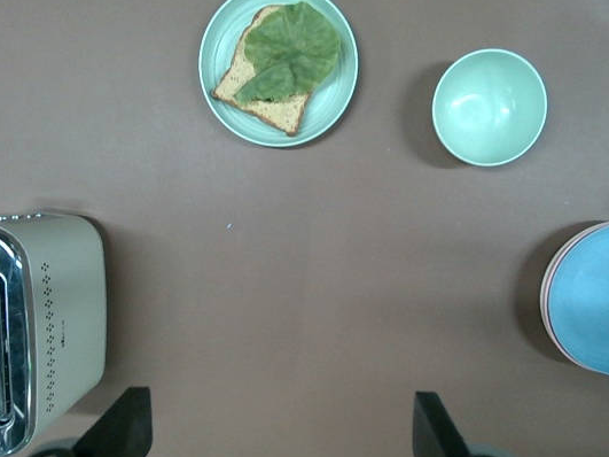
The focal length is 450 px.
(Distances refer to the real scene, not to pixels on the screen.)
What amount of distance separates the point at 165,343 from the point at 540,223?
536mm

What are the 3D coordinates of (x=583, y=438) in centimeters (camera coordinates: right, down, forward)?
(39.1, 29.3, 60.0)

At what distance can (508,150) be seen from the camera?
55.0cm

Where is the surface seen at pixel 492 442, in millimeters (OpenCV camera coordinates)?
(265, 302, 607)

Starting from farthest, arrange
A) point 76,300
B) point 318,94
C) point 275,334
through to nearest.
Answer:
1. point 275,334
2. point 318,94
3. point 76,300

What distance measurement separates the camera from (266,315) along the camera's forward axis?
1.996 ft

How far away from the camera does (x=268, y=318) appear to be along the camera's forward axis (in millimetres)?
609

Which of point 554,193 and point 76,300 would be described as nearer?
point 76,300

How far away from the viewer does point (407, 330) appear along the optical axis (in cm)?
60.1

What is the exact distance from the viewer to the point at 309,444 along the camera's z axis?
621 millimetres

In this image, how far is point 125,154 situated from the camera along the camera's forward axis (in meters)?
0.60

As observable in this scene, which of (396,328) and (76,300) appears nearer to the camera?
(76,300)

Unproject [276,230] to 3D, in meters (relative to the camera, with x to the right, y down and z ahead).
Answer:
(-0.037, 0.003, 0.598)

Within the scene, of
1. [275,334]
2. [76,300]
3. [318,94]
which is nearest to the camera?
[76,300]

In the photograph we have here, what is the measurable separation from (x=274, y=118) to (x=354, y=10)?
171 millimetres

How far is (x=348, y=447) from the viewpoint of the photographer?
618 millimetres

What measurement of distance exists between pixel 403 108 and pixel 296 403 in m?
0.43

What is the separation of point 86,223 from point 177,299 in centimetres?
15.4

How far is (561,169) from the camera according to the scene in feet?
1.89

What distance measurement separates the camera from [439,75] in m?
0.57

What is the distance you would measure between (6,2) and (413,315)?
2.210ft

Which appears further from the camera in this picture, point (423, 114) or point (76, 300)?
point (423, 114)

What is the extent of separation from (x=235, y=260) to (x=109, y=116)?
0.830ft
